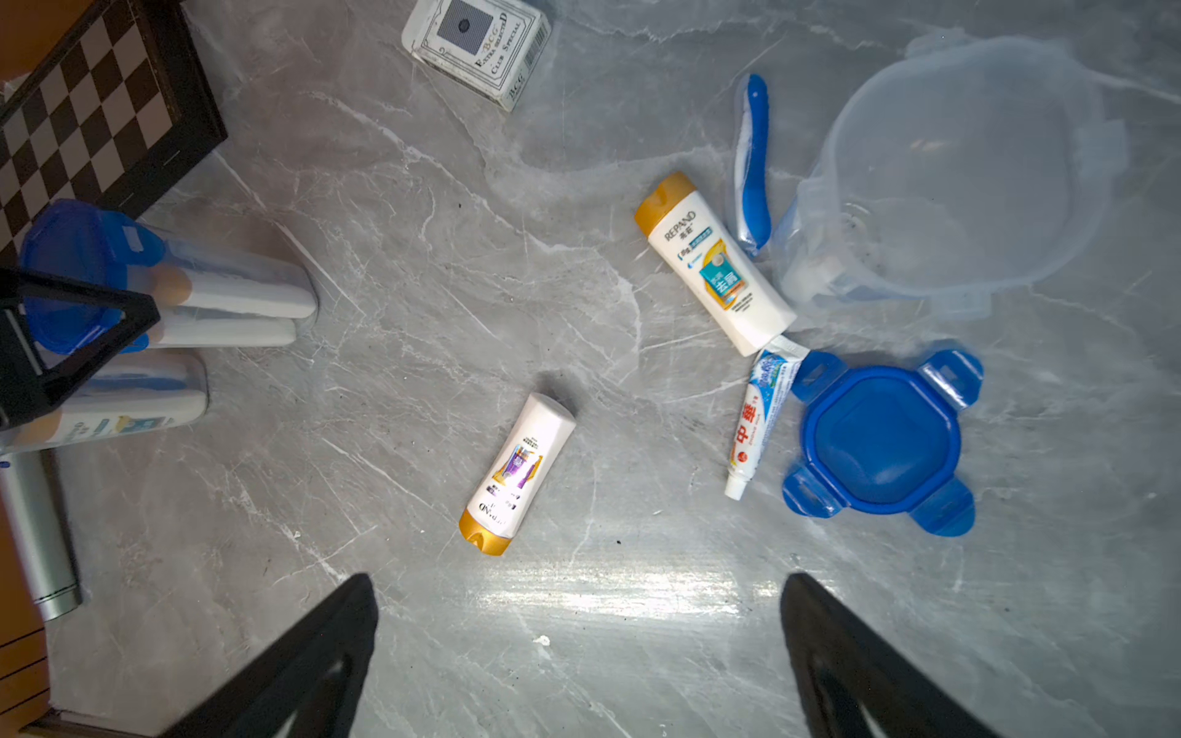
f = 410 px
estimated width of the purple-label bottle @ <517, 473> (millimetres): 38
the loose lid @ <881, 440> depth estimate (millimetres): 259
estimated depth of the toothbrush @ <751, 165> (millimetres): 275
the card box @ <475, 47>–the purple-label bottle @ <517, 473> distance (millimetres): 302
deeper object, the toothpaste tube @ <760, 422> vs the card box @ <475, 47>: card box
